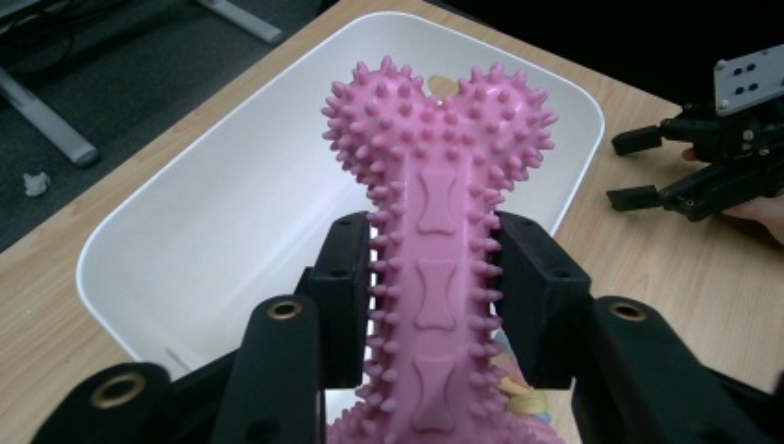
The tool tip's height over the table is 21 cm.
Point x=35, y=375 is 0 cm above the table.
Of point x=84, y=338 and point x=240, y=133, point x=84, y=338 is lower.
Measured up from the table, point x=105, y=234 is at 14 cm.
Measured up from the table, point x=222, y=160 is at 13 cm.
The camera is 32 cm above the table.
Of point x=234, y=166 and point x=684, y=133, point x=684, y=133 is lower.
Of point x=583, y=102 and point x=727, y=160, point x=727, y=160 is lower.
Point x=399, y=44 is 12 cm above the table.
